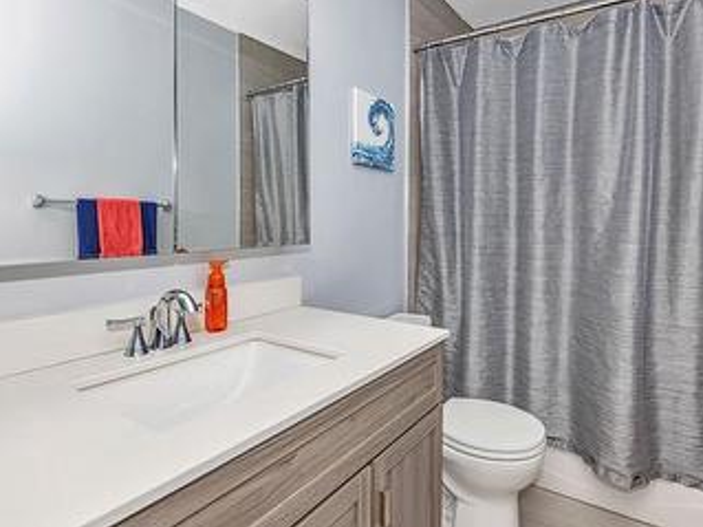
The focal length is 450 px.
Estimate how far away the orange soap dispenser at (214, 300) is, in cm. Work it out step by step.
Endpoints: (216, 259), (215, 333)
Physical size ≈ 18.9 cm
Apparent size = √((216 - 215)² + (333 - 259)²) = 74 px
Distance from the camera = focal length × physical size / apparent size = 450 × 18.9 / 74 = 114.9 cm
